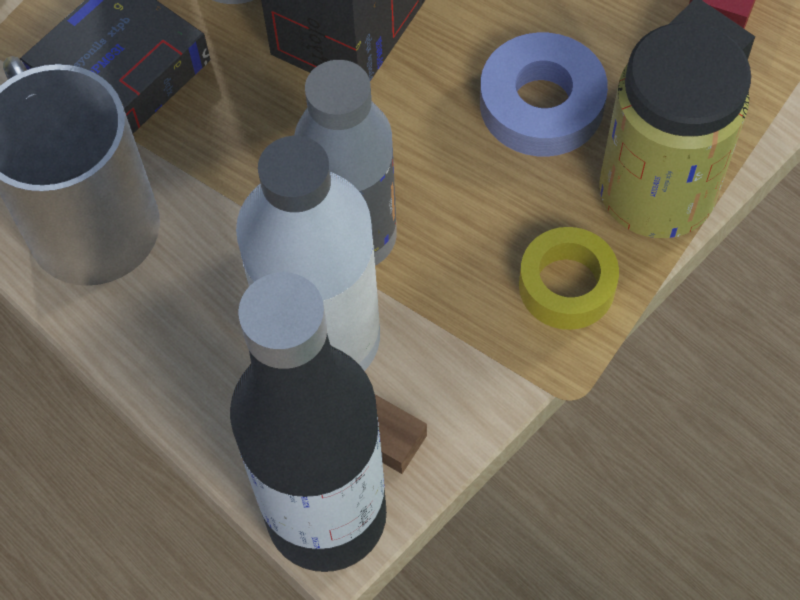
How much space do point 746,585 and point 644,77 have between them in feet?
3.51

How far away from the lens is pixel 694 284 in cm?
179.4

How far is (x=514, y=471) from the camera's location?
1.69m

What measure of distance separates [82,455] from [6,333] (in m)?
0.20

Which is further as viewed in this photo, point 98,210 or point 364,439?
point 98,210

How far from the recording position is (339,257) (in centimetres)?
63.4

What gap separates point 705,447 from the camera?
170.0cm

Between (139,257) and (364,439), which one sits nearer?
(364,439)

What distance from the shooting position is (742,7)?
81.3 centimetres

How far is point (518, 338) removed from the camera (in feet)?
2.47

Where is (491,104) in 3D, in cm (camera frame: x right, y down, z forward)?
(5.0, -10.8, 79.4)

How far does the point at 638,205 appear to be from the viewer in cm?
74.7

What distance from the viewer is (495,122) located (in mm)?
794

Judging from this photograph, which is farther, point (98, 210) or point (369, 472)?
point (98, 210)

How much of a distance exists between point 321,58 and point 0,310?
1.10 metres

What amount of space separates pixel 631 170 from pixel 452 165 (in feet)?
0.38

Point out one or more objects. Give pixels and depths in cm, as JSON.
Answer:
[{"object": "jar", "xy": [674, 129], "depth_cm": 68.1}]

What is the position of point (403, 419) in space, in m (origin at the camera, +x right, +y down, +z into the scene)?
(0.002, 0.059, 0.716)
